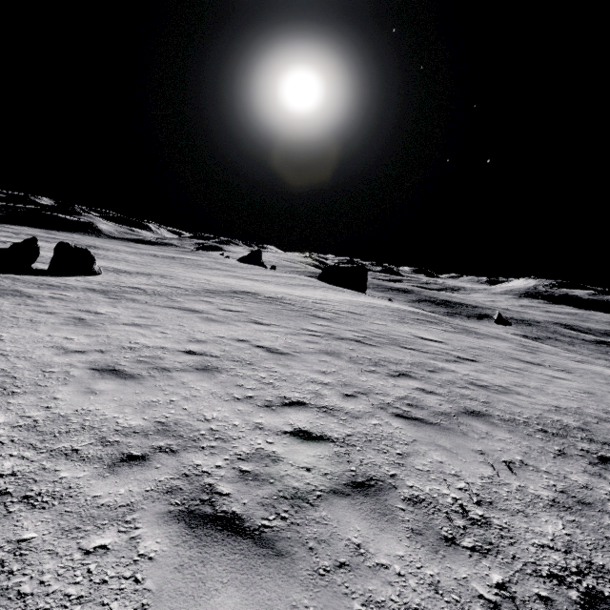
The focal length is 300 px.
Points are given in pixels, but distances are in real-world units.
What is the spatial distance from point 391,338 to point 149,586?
478 inches

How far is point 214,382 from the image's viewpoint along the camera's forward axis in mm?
6012

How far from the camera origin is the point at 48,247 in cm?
4566

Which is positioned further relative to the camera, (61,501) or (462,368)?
(462,368)

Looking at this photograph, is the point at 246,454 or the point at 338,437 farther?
the point at 338,437

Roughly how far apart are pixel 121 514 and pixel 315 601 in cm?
188

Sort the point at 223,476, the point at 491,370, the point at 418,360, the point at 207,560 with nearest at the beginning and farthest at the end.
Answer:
the point at 207,560, the point at 223,476, the point at 418,360, the point at 491,370

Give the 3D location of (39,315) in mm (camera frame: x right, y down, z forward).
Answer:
(-7602, 314, 8734)

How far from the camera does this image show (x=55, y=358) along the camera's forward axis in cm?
595

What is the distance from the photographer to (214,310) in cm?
1370

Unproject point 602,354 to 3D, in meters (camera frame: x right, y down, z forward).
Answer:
(68.30, 11.26, 69.94)

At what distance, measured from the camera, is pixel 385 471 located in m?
4.09

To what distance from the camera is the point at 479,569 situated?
2.89 m

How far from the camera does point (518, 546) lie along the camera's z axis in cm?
325

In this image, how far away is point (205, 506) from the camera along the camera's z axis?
3061mm

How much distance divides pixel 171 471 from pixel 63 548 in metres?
1.10

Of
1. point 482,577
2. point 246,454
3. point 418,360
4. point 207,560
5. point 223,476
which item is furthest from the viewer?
point 418,360

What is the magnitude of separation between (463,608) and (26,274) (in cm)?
2240

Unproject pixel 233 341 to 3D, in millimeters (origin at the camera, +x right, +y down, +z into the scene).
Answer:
(-2131, 1087, 9031)

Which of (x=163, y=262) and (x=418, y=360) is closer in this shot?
(x=418, y=360)

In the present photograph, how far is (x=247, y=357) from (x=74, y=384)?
363cm

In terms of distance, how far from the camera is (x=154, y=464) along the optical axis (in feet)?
11.6

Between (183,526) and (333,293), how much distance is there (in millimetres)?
38210
